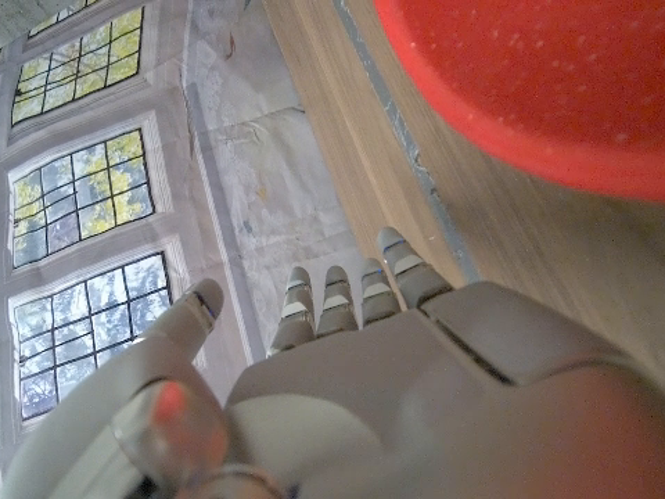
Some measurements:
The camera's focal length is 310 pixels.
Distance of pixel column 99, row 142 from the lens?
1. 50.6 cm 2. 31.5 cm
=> 1
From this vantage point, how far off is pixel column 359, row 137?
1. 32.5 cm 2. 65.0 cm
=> 1
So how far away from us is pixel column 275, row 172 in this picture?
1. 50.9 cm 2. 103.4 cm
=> 1
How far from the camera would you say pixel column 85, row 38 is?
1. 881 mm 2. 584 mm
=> 2
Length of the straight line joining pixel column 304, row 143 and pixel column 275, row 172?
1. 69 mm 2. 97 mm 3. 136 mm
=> 1
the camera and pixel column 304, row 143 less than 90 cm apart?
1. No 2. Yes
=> 2
